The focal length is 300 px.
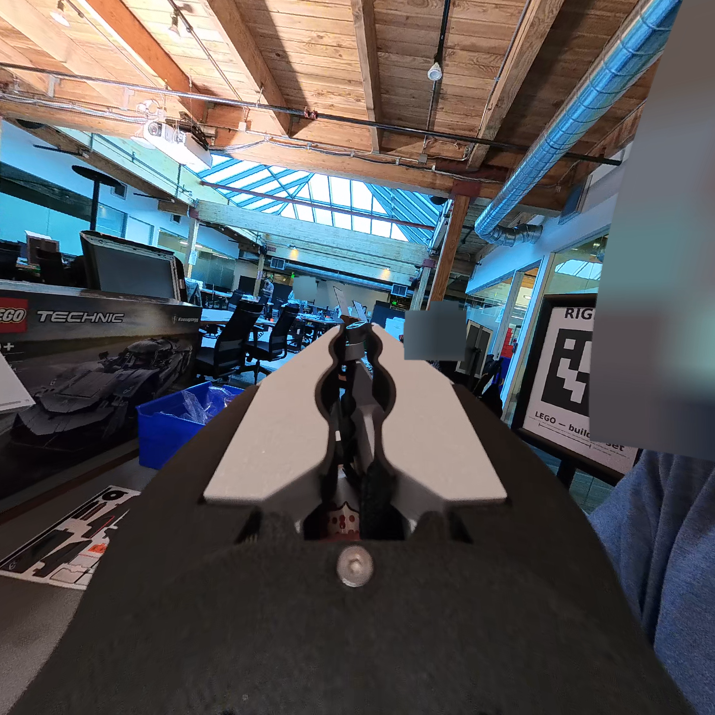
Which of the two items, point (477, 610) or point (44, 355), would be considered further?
point (44, 355)

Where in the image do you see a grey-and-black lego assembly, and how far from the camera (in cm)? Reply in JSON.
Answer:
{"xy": [355, 340], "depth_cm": 15.0}

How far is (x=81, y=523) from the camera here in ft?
1.200

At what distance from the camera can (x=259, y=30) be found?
2839 mm

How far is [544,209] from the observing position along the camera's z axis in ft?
12.521

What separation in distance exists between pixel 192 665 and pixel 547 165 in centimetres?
330.8

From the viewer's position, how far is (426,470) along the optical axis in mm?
68

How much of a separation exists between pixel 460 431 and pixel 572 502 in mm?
26

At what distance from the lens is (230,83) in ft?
12.070

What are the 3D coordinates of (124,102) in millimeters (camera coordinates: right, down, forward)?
(-3124, -3419, 4017)

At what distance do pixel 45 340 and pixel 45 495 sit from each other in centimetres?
20.5

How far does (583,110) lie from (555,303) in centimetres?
215.7

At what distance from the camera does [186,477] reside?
0.067 m

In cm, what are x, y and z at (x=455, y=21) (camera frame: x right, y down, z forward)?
(78.2, -266.6, 238.2)

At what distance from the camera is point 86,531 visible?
356 millimetres

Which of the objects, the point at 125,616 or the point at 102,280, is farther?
the point at 102,280

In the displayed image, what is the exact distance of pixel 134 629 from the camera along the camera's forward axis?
0.042 metres
